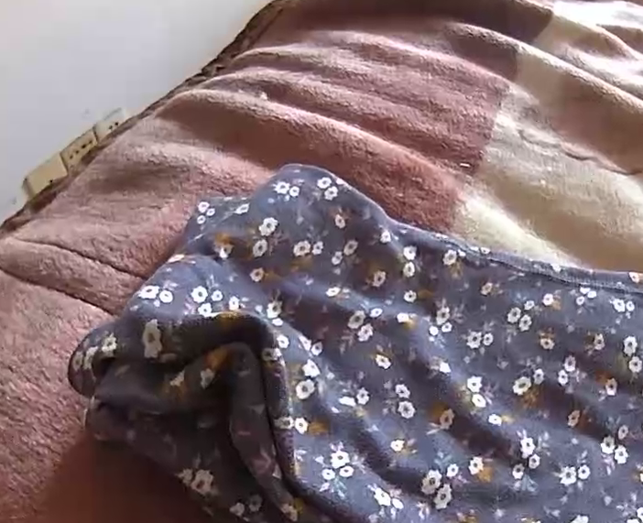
Of pixel (425, 145) and pixel (435, 497), the camera is farther from pixel (425, 145).
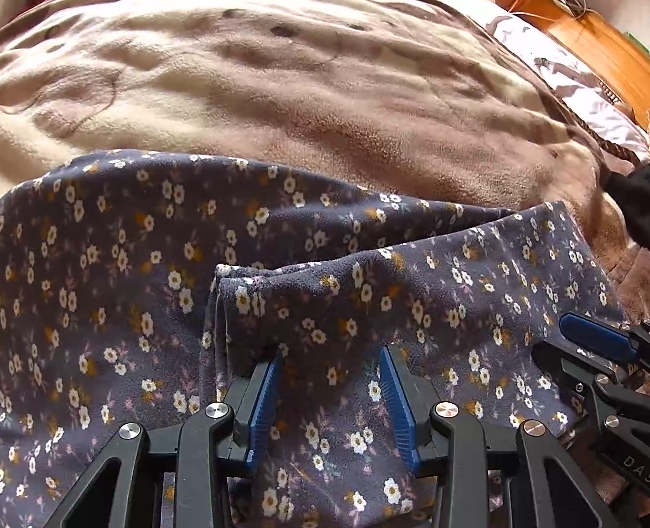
Of pixel (182, 330) and pixel (359, 481), the camera is farther from pixel (182, 330).
